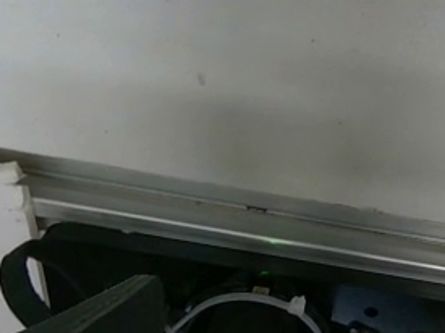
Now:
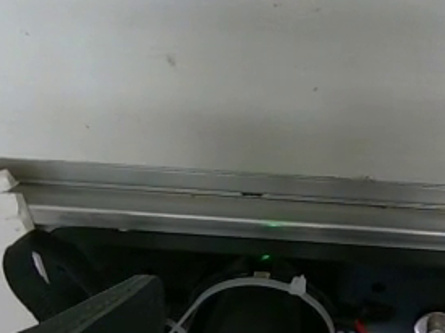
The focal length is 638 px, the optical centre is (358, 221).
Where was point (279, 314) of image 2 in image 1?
[276, 331]
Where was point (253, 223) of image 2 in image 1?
[255, 238]
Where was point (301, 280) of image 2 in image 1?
[301, 300]
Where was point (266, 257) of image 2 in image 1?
[264, 273]
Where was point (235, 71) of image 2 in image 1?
[259, 97]
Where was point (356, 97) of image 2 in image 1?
[374, 134]
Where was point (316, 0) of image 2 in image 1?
[349, 41]
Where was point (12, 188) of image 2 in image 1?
[18, 180]
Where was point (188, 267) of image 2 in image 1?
[186, 272]
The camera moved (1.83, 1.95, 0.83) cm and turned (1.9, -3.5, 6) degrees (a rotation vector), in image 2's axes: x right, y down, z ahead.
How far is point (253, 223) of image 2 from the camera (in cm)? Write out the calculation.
Same point in image 1: (255, 238)
Lens distortion: small
Corrected for the turn = (255, 238) rotated by (-1.9, 3.5, -6) degrees = (298, 268)
Shift in x = 298 - 253 = 45 px
Pixels from centre = 298 - 358 = -60 px
Depth = (focal length × move right - pixels from centre × move ahead) / shift = (638 × 1.83 - (-60) × 0.83) / 45 = (1167.54 - (-49.8)) / 45 = 1217.34 / 45 = 27.1 cm
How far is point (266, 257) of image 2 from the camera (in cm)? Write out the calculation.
Same point in image 1: (264, 273)
Lens distortion: small
Corrected for the turn = (264, 273) rotated by (-1.9, 3.5, -6) degrees = (310, 301)
Shift in x = 310 - 266 = 44 px
Pixels from centre = 310 - 358 = -48 px
Depth = (focal length × move right - pixels from centre × move ahead) / shift = (638 × 1.83 - (-48) × 0.83) / 44 = (1167.54 - (-39.84)) / 44 = 1207.38 / 44 = 27.4 cm
